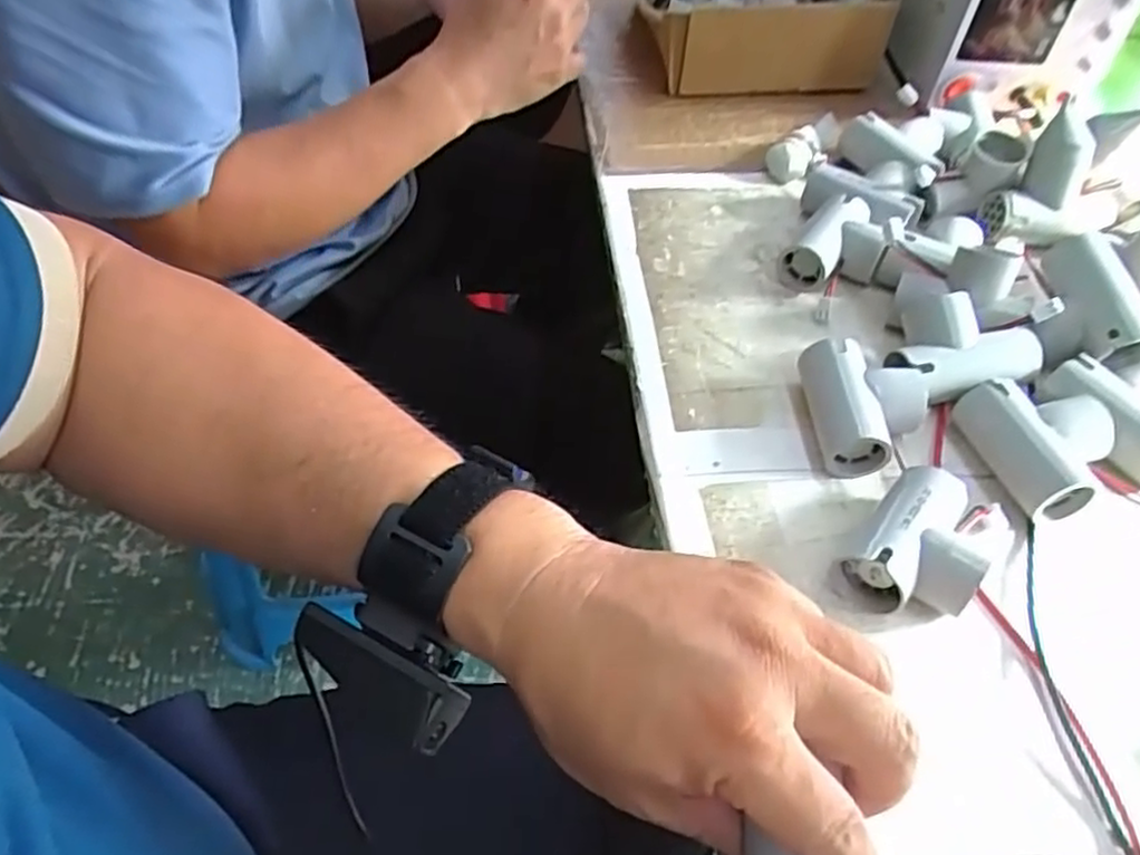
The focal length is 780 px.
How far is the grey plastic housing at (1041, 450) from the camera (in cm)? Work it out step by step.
Endpoints: (951, 422), (1113, 422)
Physical span ≈ 8.5 cm
Span in pixels = 1113 − 951 = 162 px
Distance = focal length × physical span ÷ span in pixels = 780 × 8.5 ÷ 162 = 40.9 cm
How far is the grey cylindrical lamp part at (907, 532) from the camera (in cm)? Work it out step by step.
Endpoints: (963, 482), (896, 606)
Physical span ≈ 6.6 cm
Span in pixels = √((963 − 896)² + (606 − 482)²) = 141 px
Distance = focal length × physical span ÷ span in pixels = 780 × 6.6 ÷ 141 = 36.5 cm
